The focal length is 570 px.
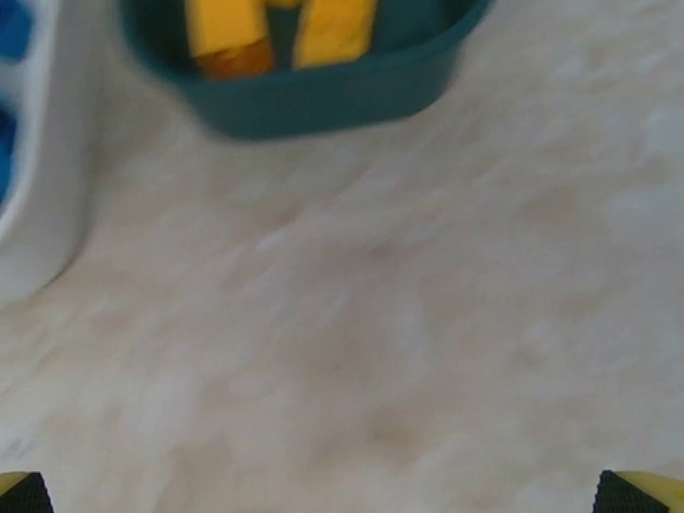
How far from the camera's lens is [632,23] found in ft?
0.986

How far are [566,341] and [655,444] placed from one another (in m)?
0.053

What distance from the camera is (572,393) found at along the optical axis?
23.9 centimetres

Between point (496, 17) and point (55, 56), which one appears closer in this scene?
point (55, 56)

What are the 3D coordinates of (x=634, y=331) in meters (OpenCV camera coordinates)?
(0.126, 0.033, 0.246)

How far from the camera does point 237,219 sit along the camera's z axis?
278mm

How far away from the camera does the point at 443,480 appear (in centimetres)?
23.0

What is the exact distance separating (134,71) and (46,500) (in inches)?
10.82

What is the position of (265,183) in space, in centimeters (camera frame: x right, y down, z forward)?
(-3.9, -3.6, 28.3)

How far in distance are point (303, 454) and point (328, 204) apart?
0.117 meters

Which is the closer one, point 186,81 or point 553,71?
point 186,81

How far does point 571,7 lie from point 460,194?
12.4 centimetres

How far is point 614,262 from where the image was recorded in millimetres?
258

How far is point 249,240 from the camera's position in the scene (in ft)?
0.897

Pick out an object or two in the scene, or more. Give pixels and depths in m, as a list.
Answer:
- yellow legos [292, 2]: 0.311 m

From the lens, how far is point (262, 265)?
0.269 m

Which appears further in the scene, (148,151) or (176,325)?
(148,151)

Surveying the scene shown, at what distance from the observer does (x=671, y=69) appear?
290 millimetres
